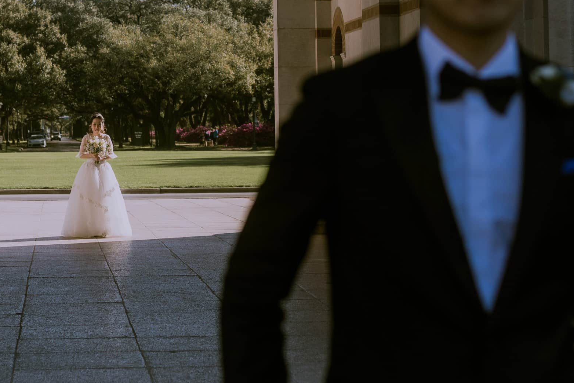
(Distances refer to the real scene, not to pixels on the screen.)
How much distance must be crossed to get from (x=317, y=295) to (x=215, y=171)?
28063 mm

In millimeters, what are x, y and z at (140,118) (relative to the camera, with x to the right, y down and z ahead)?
(-12331, -6111, 79447)

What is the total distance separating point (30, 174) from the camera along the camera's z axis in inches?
1425

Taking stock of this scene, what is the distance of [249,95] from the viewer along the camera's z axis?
77.1m

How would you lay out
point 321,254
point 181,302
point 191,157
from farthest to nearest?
point 191,157, point 321,254, point 181,302

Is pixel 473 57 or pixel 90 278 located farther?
pixel 90 278

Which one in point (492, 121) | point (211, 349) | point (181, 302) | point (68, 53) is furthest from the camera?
point (68, 53)

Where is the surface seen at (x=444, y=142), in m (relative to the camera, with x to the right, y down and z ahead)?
(0.26, -0.08, 1.55)

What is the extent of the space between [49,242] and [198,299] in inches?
248

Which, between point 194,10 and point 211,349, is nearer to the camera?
point 211,349

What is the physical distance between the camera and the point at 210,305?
908 cm

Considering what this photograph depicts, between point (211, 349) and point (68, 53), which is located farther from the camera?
point (68, 53)

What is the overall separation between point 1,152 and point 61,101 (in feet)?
24.7

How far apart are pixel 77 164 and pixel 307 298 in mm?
37199

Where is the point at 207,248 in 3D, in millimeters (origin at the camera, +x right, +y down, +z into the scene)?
(-1183, 847, 13974)

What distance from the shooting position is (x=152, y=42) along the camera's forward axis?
71.5 meters

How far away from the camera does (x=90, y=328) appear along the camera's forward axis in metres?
7.91

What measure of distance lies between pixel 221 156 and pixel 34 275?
4362 cm

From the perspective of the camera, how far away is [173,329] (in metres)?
7.86

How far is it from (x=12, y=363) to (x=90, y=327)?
1.35 metres

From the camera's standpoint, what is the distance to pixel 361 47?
39.3ft

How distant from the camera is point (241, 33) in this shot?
74.7 metres

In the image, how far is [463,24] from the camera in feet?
5.04
